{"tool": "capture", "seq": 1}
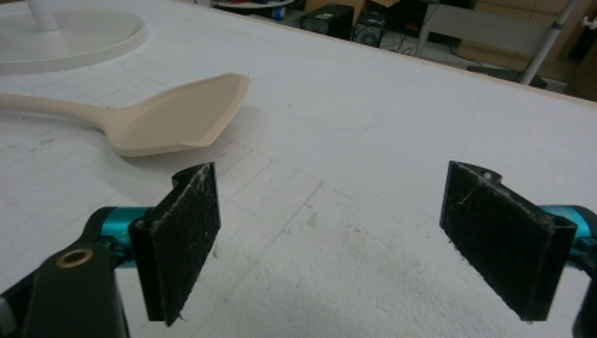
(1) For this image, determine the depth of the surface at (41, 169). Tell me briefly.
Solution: About 193 millimeters from the camera.
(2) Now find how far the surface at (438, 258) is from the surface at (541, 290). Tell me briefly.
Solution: approx 99 millimeters
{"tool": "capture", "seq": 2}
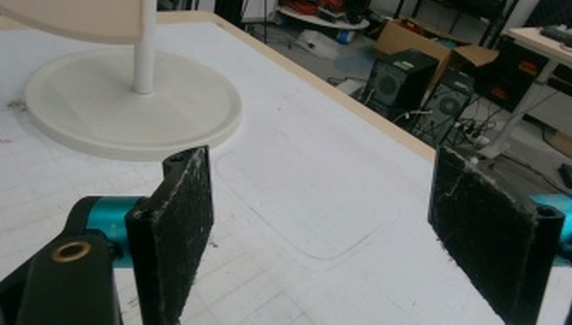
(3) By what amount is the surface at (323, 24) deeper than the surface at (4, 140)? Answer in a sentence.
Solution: I'd say 2527 millimeters.
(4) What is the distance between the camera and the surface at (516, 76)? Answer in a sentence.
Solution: I'd estimate 2494 millimeters.
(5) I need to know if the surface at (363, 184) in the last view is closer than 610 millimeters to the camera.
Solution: Yes.
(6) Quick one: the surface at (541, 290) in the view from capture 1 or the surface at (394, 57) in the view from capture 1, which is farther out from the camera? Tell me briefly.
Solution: Farther: the surface at (394, 57) in the view from capture 1
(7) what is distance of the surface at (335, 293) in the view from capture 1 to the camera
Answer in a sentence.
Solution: The surface at (335, 293) in the view from capture 1 sits about 142 millimeters away.
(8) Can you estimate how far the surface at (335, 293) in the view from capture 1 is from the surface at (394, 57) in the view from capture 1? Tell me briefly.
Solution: Close to 328 millimeters.
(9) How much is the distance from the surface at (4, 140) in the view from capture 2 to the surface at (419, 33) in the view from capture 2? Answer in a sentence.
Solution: My estimate is 2890 millimeters.
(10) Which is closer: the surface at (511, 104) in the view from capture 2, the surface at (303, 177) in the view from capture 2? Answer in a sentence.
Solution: It looks like the surface at (303, 177) in the view from capture 2 is nearer.
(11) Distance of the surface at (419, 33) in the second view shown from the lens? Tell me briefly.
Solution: Roughly 2745 millimeters.
